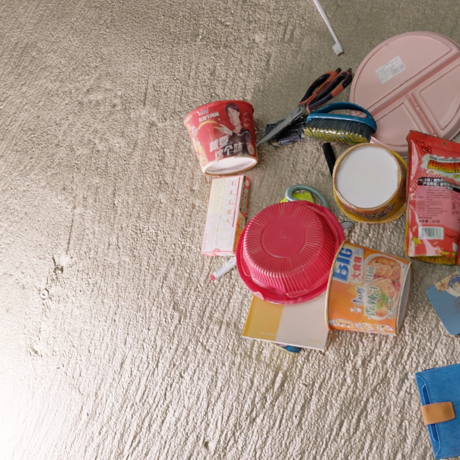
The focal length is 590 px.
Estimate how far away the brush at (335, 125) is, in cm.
104.0
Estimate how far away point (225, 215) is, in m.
1.114
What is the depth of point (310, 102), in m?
1.091
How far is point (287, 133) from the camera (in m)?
1.103
